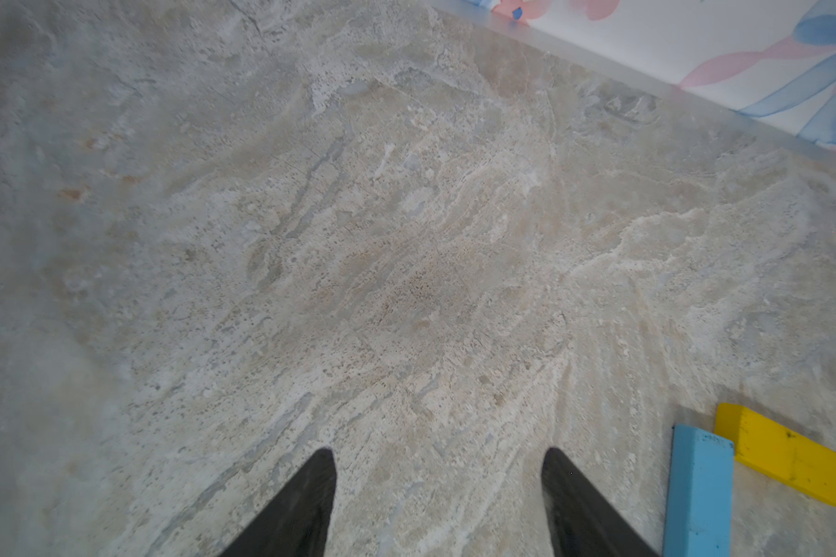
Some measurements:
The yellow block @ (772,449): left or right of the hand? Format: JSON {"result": "right"}
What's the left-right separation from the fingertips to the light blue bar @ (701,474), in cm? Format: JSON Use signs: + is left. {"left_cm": -15.3}
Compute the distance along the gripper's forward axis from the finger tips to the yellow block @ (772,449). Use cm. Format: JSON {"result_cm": 6.7}
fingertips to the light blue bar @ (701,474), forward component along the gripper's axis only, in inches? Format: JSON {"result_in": 2.1}
